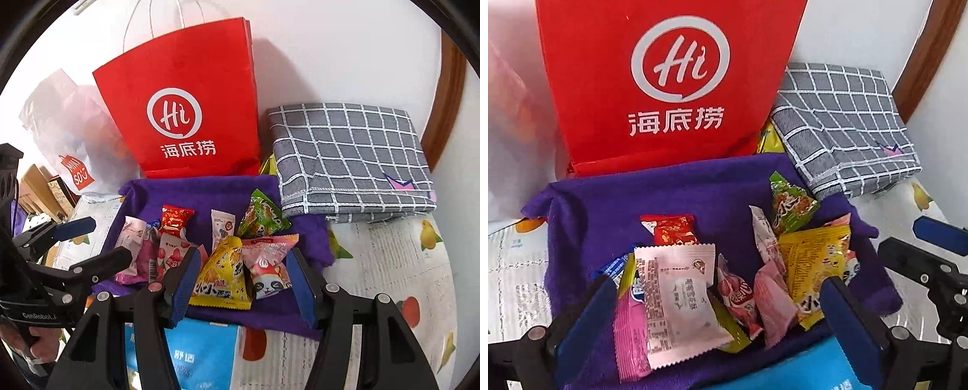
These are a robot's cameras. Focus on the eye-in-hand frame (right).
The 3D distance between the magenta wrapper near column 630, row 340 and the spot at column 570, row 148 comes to seven inches.
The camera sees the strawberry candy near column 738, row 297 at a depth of eight inches.
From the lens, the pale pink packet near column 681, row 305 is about six inches away.
